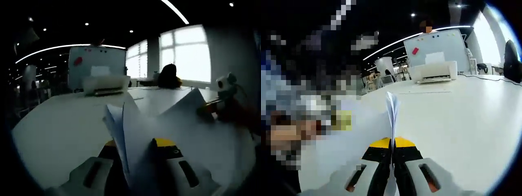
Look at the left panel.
Input: Tell me the distance from the viewpoint to the white printer at (x=105, y=83). No need to be exact.
Output: About 67cm.
Input: For this photo, is the whiteboard at (x=97, y=62) or the spot at pixel (x=180, y=72) closer to the camera?
Output: The whiteboard at (x=97, y=62).
Input: Is the spot at pixel (x=151, y=68) more in the foreground than the spot at pixel (x=131, y=50)? (Y/N)
Output: Y.
Input: Distance of the spot at pixel (x=167, y=92) from the lens? No need to be exact.
Output: About 77cm.
Input: So how far away from us is the spot at pixel (x=79, y=137) in this picture? No need to be exact.
Output: About 14cm.
Input: At what distance from the camera does the spot at pixel (x=134, y=70) appear? No need to be exact.
Output: About 395cm.
Input: Tell me the distance from the viewpoint to the spot at pixel (x=205, y=135). No need to be exact.
Output: About 13cm.
